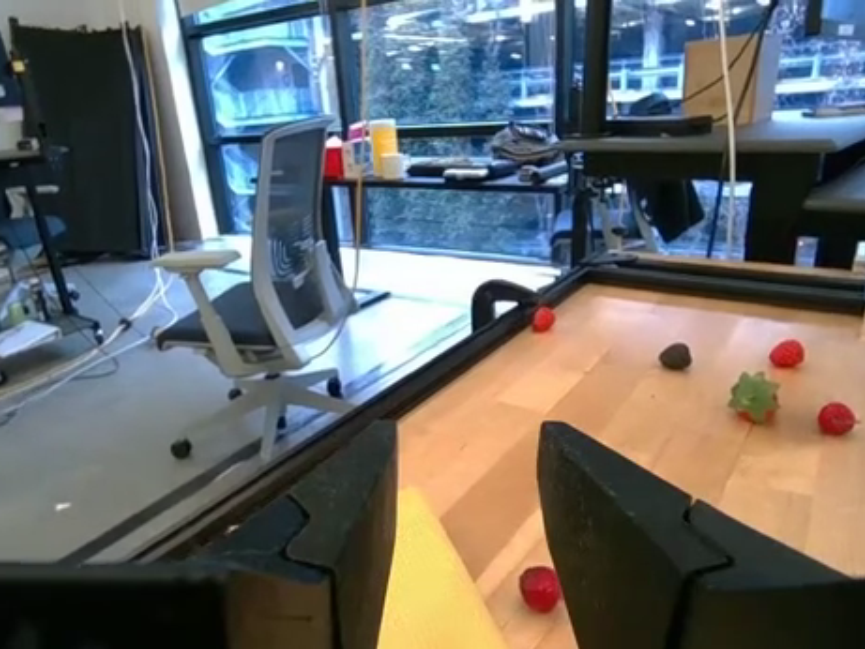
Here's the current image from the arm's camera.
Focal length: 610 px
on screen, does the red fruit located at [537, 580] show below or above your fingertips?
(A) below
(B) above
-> A
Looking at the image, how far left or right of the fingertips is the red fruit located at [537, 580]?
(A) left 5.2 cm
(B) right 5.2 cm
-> B
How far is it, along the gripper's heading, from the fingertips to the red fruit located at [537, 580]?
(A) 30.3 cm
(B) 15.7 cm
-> B
